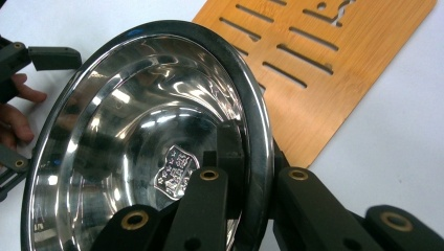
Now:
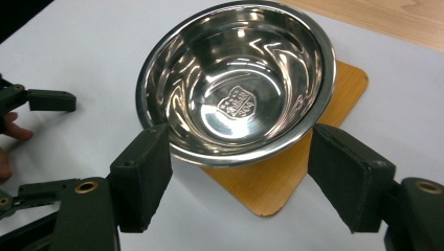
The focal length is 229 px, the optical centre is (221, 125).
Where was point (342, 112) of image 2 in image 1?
[394, 45]
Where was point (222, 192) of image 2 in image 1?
hidden
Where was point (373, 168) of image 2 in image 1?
on the gripper
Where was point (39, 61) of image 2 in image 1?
[42, 16]
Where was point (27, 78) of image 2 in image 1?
[34, 36]
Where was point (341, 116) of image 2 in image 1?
[392, 51]
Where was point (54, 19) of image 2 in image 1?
out of view
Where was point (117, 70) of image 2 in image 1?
[120, 18]
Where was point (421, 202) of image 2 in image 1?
on the gripper
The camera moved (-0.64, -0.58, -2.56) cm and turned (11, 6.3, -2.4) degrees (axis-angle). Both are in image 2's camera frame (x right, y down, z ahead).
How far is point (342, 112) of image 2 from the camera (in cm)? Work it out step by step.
In image 1: (394, 45)
Lens distortion: small
Corrected for the turn = (394, 45) rotated by (-11, -6.3, 2.4) degrees = (353, 101)
Disparity in x = 353 - 342 = 11 px
Pixels from centre = 353 - 221 = 132 px
Depth = (focal length * move right - pixels from centre * move ahead) / disparity = (229 * (-0.64) - 132 * (-2.56)) / 11 = (-146.56 - (-337.92)) / 11 = 191.36 / 11 = 17.4 cm
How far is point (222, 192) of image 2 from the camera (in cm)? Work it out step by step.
In image 1: hidden, so can't triangulate
Depth by eye: about 17.0 cm
